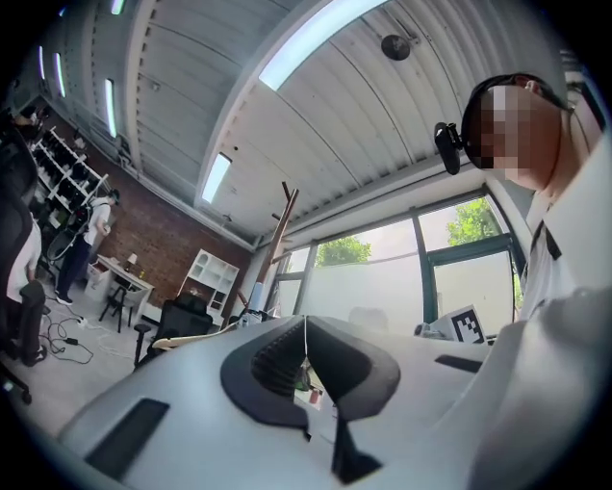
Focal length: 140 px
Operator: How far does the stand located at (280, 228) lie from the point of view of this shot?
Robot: 606 mm.
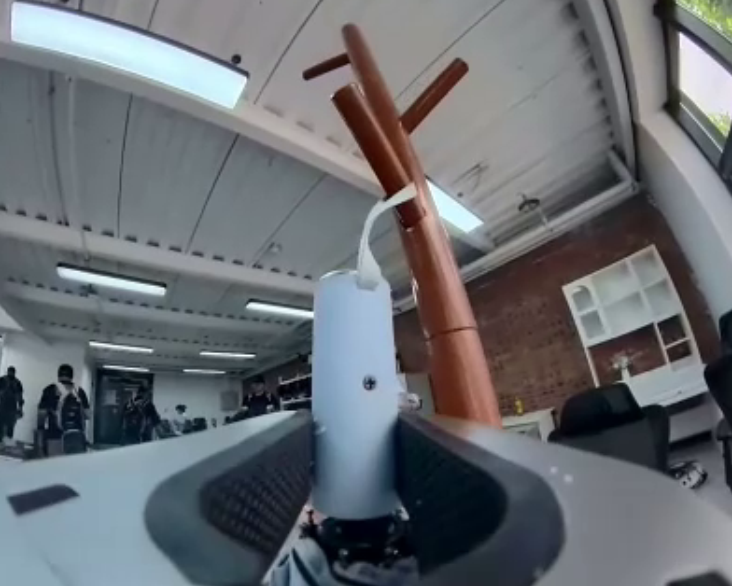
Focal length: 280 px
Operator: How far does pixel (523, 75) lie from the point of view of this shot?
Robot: 1457 mm.
